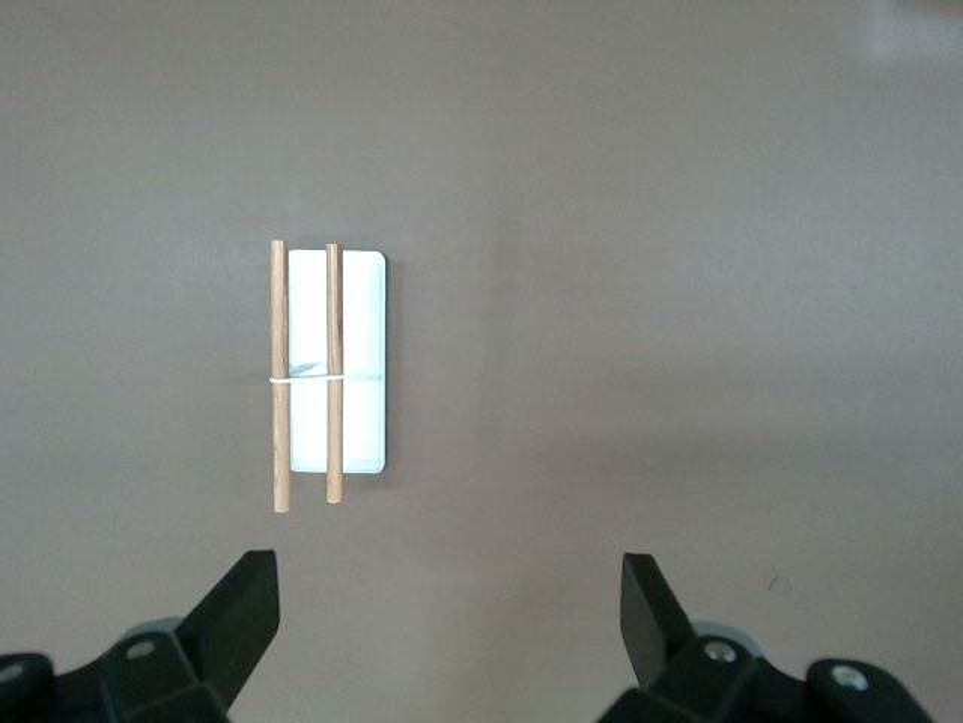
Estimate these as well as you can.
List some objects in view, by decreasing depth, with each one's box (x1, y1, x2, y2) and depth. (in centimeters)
- wooden stick: [327, 244, 345, 503]; 51.7 cm
- wooden stick: [271, 239, 290, 514]; 49.6 cm

